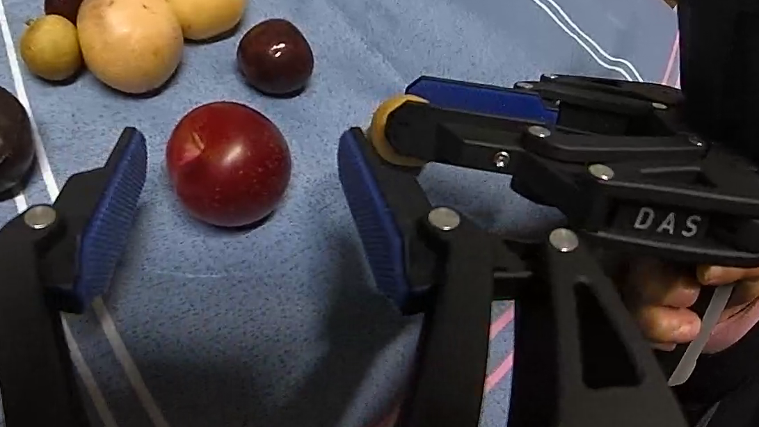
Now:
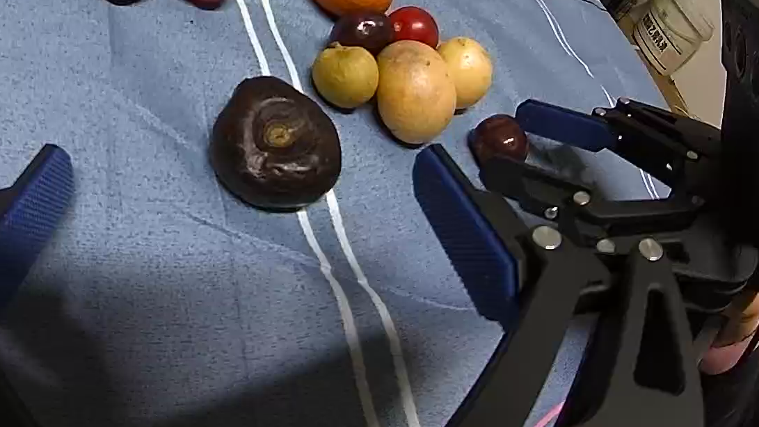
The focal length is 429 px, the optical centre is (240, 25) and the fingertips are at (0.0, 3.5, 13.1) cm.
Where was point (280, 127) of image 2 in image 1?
out of view
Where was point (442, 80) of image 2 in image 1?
[138, 13]
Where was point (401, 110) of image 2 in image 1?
[99, 63]
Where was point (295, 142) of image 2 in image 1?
out of view
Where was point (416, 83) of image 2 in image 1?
[101, 28]
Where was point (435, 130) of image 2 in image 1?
[152, 70]
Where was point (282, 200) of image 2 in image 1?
out of view
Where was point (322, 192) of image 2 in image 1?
[29, 172]
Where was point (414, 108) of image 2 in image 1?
[108, 56]
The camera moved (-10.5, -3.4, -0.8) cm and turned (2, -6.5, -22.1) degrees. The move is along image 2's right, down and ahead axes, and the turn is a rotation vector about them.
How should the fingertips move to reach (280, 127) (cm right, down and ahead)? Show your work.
Same point in image 1: out of view, so can't triangulate
Depth ≈ 14.2 cm
Right of the camera = (x - centre x) · depth / focal length = (280 - 240) · 14.2 / 429 = 1.3 cm
Down from the camera = (y - centre y) · depth / focal length = (127 - 25) · 14.2 / 429 = 3.4 cm
From the fingertips = (right, down, depth) - fingertips = (1.3, 3.4, 14.2) - (0.0, 3.5, 13.1) = (1.3, -0.1, 1.1) cm
Between the fingers? maybe
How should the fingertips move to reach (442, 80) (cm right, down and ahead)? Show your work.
Same point in image 1: (138, 13)
Lens distortion: too large to triangulate
Depth ≈ 16.7 cm
Right of the camera ≈ 8.6 cm
Down from the camera ≈ 2.4 cm
From the fingertips = (right, down, depth) - fingertips = (8.6, 2.4, 16.7) - (0.0, 3.5, 13.1) = (8.6, -1.1, 3.6) cm
Between the fingers? no
